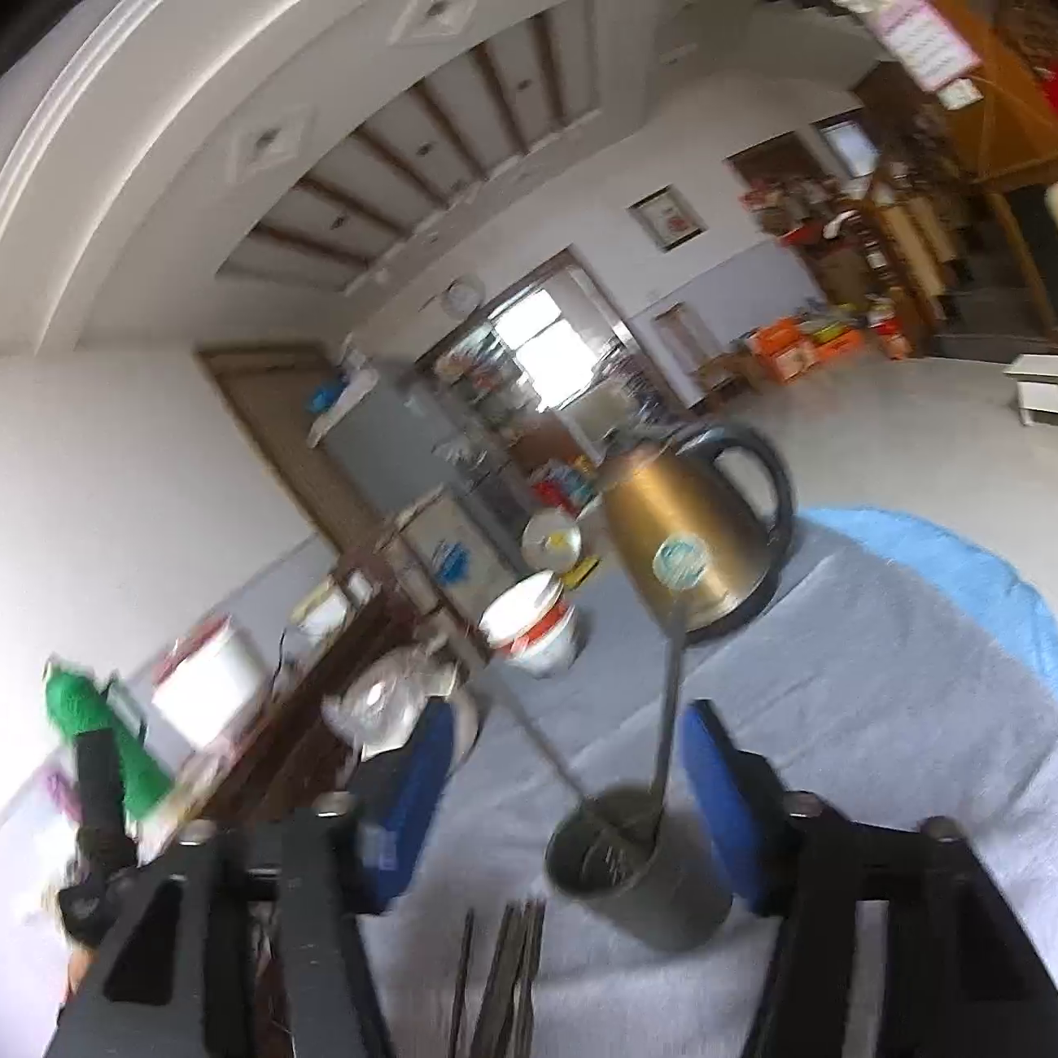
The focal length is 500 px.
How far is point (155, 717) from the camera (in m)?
1.204
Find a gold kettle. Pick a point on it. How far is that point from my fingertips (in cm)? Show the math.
Where the fingertips would meet: at (566, 711), depth ≈ 12.9 cm
Gold kettle: at (684, 531), depth ≈ 47.4 cm
Ahead = object depth − fingertip depth = 47.4 − 12.9 = 34.5 cm
Right of the fingertips ≈ 11.6 cm
Down from the fingertips ≈ -7.7 cm
Straight-line distance = √(ahead² + right² + down²) = √(34.5² + 11.6² + (-7.7)²) = 37.2 cm
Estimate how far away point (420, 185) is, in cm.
256.1
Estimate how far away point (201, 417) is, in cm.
205.0
